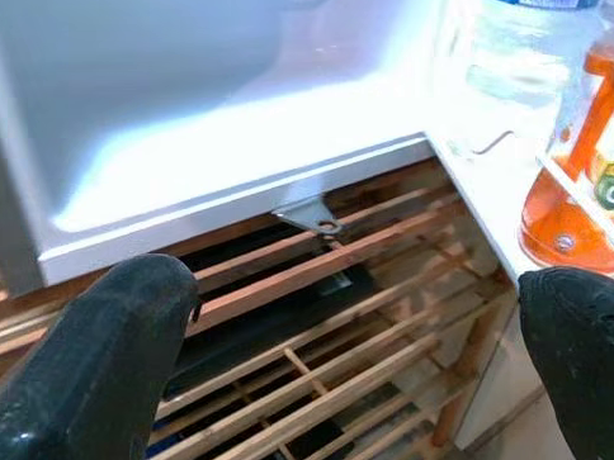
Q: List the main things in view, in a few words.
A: Open fridge, bottle, wooden slats, gripper fingers
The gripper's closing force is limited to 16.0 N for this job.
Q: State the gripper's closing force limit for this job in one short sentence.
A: The closing force limit is 16.0 N.
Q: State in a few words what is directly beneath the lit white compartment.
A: A rack of wooden slats
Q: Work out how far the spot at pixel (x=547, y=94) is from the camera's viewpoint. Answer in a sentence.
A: Its depth is about 28.6 centimetres.
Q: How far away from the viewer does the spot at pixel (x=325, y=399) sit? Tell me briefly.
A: Around 48.3 centimetres.
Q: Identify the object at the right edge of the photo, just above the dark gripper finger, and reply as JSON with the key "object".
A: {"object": "clear bottle with orange liquid"}
